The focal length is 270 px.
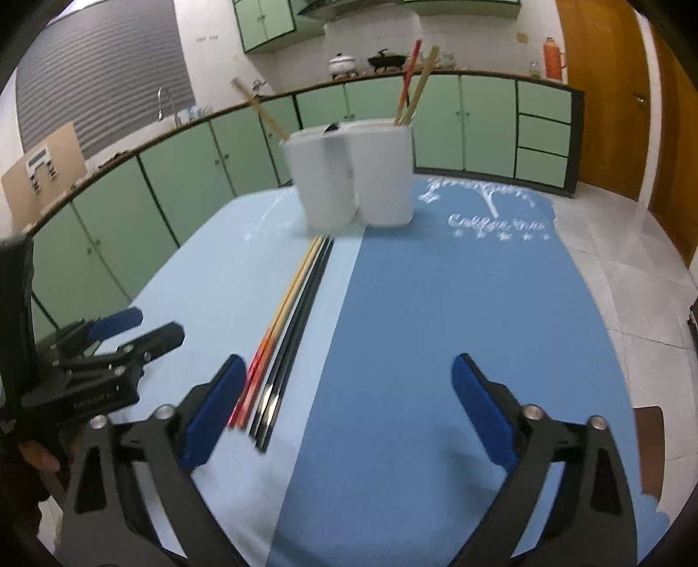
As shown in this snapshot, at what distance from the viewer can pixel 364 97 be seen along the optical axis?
1565 millimetres

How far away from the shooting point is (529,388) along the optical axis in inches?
5.61

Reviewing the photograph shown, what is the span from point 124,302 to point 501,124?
96.25 inches

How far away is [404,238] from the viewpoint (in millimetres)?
294

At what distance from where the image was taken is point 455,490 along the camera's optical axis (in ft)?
0.35

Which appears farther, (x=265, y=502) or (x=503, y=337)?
(x=503, y=337)

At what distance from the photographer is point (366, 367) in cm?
18.4

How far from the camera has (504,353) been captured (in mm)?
168

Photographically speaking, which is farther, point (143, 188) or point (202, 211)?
point (202, 211)

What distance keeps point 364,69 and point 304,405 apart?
2.55 meters

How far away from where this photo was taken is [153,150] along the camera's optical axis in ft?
3.27

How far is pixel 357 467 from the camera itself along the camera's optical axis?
0.428ft

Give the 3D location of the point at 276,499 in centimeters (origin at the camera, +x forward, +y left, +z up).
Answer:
(11.8, 4.4, -12.9)

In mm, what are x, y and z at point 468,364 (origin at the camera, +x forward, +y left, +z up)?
(97, -48, -32)

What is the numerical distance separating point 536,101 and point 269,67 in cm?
243.8

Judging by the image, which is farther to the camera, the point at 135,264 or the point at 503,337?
the point at 135,264

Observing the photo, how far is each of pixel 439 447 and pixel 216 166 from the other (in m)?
1.72
